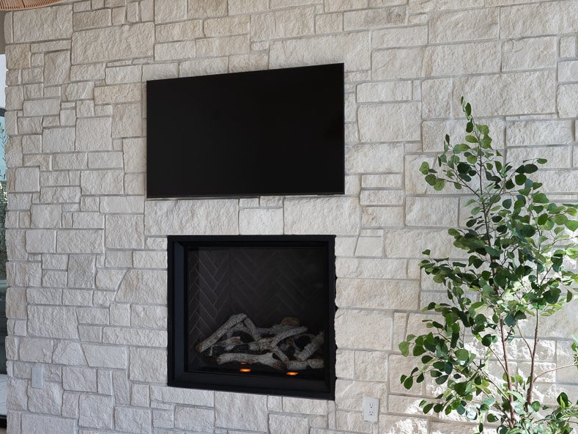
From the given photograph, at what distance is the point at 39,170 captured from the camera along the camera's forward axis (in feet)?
12.5

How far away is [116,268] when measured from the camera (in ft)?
11.8

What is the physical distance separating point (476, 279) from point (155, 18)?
2084 millimetres

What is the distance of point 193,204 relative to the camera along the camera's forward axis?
3.46 m

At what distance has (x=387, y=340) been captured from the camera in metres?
3.09

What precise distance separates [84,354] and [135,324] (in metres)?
0.36

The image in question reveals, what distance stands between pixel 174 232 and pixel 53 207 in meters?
0.76

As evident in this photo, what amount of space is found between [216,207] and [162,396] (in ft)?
3.22

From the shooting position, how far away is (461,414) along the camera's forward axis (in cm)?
248

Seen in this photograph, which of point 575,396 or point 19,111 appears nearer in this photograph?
point 575,396

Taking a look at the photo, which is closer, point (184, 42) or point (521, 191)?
point (521, 191)

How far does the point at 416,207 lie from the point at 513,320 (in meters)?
0.76

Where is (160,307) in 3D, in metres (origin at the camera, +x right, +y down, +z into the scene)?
(-0.64, 0.45, 3.50)

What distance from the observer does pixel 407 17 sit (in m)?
3.09

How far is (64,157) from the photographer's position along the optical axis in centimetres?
373

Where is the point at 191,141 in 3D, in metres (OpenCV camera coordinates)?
(-0.48, -0.37, 3.44)

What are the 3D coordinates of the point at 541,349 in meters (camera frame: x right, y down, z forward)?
(1.02, 0.54, 2.86)

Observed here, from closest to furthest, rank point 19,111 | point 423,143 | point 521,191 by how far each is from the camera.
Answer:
point 521,191 → point 423,143 → point 19,111

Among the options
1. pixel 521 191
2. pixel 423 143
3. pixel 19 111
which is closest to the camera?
pixel 521 191

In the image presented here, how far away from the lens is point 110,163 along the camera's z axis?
3.62m

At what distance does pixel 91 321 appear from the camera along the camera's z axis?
143 inches

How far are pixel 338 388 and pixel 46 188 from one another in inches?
74.4
